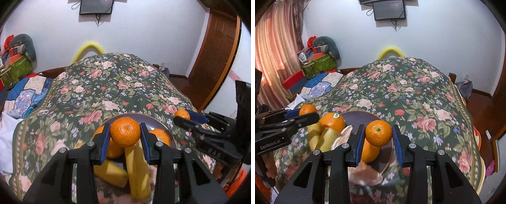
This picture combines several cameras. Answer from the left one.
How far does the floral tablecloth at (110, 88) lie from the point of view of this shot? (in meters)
0.384 m

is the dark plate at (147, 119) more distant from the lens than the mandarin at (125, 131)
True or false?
true

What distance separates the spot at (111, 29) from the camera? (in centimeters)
100.7 cm

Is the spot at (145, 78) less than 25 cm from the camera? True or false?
false

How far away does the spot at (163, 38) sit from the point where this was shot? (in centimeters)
124.3 cm

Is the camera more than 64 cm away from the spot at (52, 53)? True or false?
true

